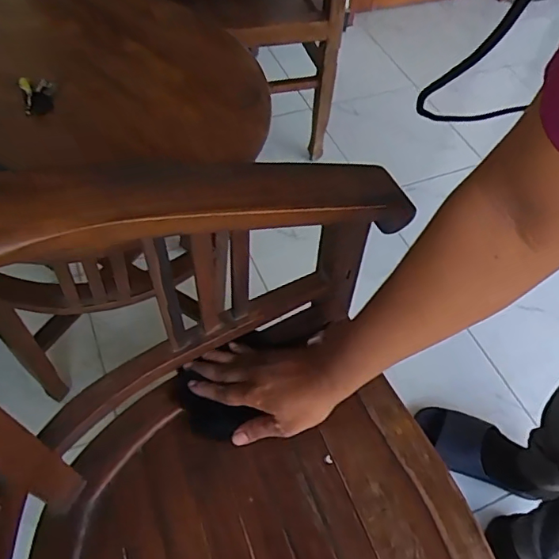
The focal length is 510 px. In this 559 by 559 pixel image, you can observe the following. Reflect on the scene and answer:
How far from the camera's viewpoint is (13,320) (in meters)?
0.79

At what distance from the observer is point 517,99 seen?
2014mm

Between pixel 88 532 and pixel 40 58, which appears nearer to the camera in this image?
pixel 88 532

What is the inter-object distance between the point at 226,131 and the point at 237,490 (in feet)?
1.38

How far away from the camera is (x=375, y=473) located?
1.893ft

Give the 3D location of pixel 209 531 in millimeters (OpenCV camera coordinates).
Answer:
(-73, 263, 531)

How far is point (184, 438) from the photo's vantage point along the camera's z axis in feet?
1.92

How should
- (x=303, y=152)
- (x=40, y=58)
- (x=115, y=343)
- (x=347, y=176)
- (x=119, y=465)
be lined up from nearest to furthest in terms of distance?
(x=347, y=176) < (x=119, y=465) < (x=40, y=58) < (x=115, y=343) < (x=303, y=152)

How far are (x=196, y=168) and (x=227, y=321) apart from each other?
7.38 inches

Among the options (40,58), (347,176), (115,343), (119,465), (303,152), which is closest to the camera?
(347,176)

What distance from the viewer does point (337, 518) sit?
550mm

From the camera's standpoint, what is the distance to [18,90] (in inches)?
23.65

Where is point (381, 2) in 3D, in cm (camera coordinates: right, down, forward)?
(38.2, -103.9, 191.1)

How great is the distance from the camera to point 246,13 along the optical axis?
109.7 cm

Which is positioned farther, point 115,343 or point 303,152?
point 303,152

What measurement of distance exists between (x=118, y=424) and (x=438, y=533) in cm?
36.9

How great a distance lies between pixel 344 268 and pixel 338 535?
0.29 metres

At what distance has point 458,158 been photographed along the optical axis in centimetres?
157.3

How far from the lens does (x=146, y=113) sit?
2.071 ft

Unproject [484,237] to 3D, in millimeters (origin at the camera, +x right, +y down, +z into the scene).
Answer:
(155, -31, 385)

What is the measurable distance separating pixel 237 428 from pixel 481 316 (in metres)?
0.29

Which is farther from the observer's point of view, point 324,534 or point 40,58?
point 40,58

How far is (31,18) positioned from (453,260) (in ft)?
2.11
